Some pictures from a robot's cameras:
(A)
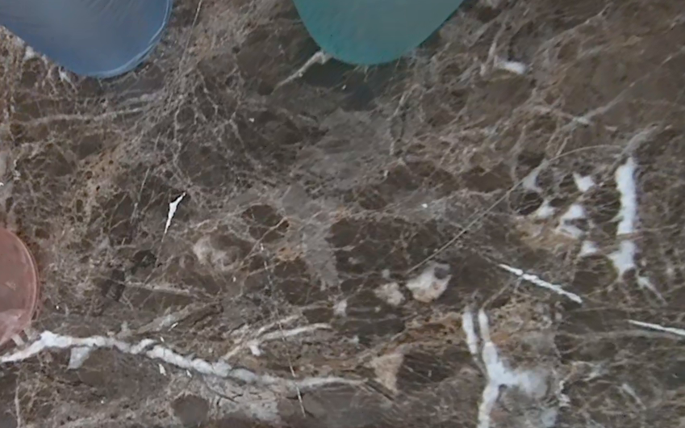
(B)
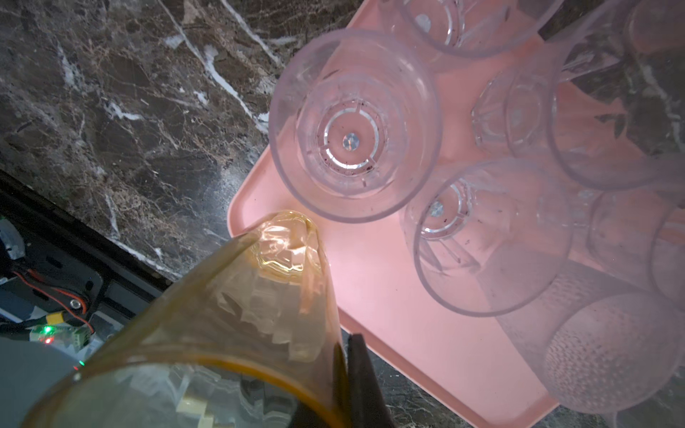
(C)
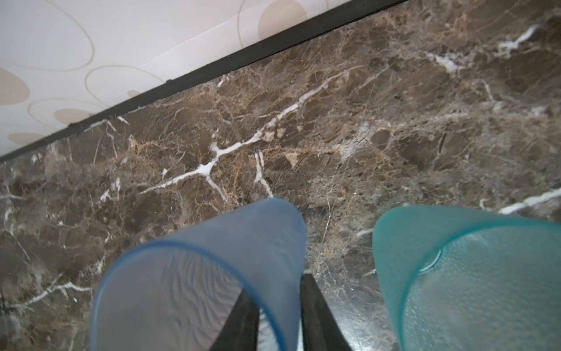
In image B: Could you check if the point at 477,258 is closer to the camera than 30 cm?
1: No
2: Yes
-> 2
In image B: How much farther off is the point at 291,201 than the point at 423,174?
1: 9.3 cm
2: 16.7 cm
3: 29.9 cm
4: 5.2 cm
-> 1
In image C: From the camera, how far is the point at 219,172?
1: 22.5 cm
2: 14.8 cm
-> 1
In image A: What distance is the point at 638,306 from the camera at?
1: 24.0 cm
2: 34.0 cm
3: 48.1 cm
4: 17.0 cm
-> 1
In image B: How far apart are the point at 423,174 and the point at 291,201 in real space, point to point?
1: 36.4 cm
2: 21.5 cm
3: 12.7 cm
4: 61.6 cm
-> 3
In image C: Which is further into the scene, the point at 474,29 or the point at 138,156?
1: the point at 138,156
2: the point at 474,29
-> 1
